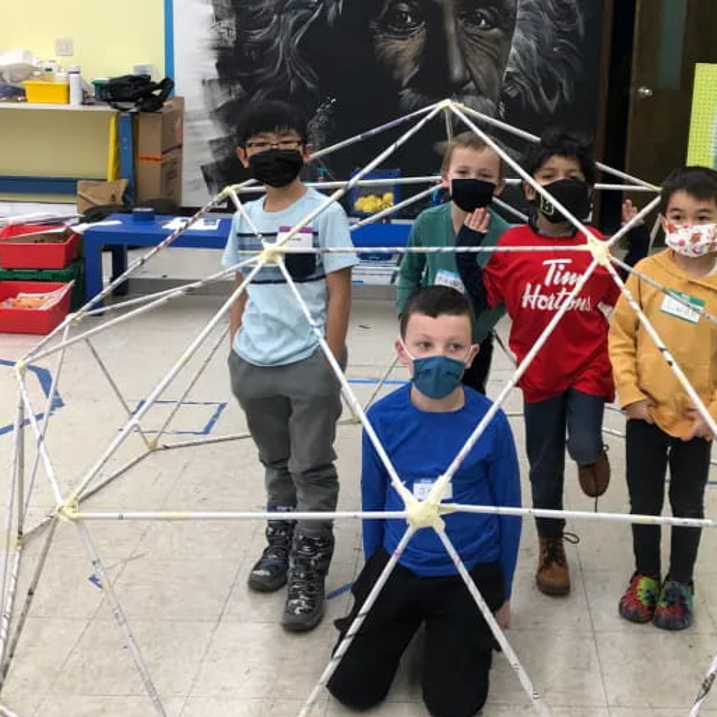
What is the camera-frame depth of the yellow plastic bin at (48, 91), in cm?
688.3
